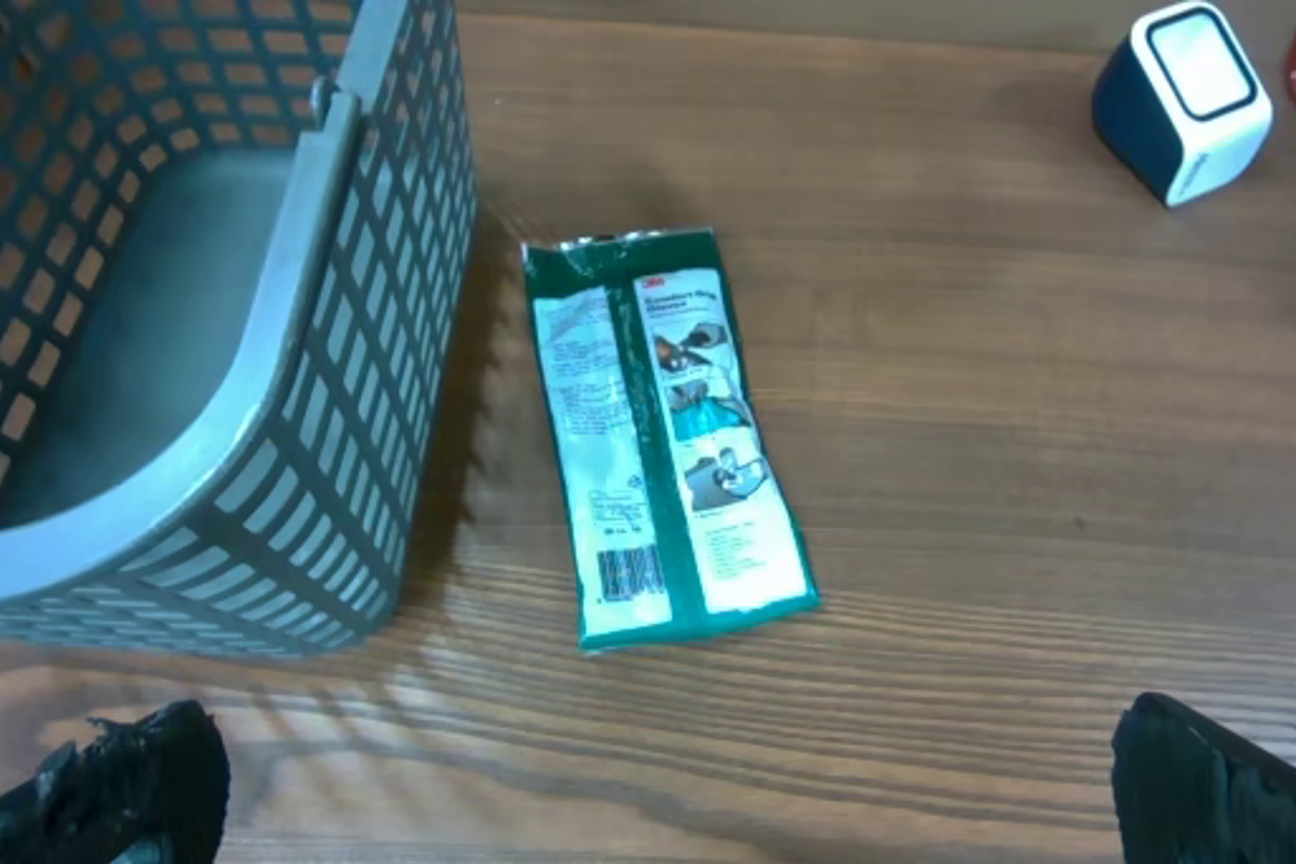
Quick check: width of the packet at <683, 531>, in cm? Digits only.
12
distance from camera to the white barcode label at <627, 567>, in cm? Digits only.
47
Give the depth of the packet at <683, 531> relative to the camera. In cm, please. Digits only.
48
